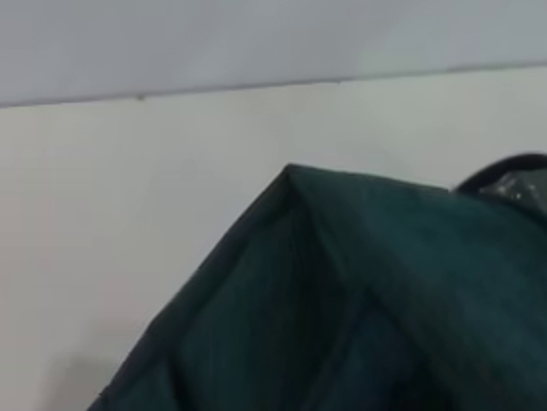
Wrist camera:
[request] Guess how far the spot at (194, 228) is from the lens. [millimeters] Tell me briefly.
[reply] Roughly 467 mm from the viewpoint.
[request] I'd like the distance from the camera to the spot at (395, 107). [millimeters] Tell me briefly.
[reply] 614 mm or so.
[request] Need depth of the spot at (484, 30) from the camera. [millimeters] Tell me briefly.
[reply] It's roughly 653 mm from the lens.
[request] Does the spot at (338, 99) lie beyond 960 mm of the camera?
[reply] Nope.
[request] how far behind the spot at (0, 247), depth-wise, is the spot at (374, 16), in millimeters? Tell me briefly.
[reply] 155 mm farther.
